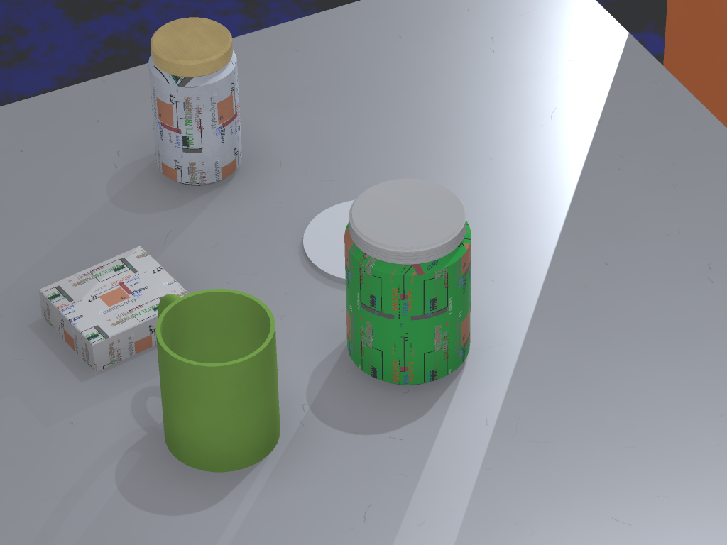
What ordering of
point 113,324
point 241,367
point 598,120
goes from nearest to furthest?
1. point 241,367
2. point 113,324
3. point 598,120

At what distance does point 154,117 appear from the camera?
211.8cm

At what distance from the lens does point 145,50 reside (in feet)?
11.98

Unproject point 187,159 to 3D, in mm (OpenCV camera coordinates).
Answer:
(-133, -86, 2118)

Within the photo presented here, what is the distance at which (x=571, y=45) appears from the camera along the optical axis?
227.7 cm

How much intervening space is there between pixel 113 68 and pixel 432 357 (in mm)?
1753

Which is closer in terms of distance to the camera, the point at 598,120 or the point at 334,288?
the point at 334,288

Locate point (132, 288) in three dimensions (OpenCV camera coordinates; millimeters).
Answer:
(-165, 11, 2005)

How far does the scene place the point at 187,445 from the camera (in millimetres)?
1888

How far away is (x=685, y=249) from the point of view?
6.798 feet

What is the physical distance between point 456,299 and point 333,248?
0.583 ft

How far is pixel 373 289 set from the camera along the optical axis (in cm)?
190.7

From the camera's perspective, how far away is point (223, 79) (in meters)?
2.08

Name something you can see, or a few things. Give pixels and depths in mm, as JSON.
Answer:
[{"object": "box", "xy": [109, 307], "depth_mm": 1989}]

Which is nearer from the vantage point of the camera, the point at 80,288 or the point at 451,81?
the point at 80,288

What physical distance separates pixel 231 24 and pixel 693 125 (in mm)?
1582

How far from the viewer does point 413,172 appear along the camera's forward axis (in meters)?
2.15

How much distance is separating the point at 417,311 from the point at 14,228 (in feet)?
1.19
